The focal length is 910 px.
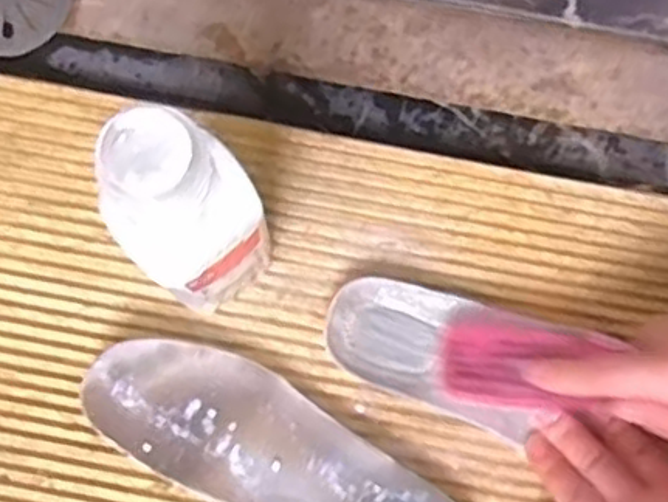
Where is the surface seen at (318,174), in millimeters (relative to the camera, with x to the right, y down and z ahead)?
(-9, -44, 520)

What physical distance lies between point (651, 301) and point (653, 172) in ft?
0.263

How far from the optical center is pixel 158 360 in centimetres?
48.4

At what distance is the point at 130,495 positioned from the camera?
19.32 inches

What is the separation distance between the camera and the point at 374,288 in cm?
49.9

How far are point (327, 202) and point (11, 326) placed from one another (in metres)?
0.190

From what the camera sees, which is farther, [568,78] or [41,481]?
[568,78]

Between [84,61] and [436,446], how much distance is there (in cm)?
30.4

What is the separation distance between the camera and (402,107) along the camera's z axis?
54.4 cm

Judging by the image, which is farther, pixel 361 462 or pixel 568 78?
pixel 568 78

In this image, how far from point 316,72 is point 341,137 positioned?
0.158ft

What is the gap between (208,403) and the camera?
491 mm

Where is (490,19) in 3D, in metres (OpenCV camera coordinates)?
(0.094, -0.139, 0.548)

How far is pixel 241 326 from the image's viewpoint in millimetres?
503

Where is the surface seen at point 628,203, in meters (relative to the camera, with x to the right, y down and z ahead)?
(0.168, -0.027, 0.523)

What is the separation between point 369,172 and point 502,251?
0.088 meters

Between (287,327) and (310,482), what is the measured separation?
3.35 inches

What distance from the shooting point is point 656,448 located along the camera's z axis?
0.463 m

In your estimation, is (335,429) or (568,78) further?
(568,78)

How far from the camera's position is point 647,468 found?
0.457 meters

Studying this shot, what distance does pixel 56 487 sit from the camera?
48.8 cm
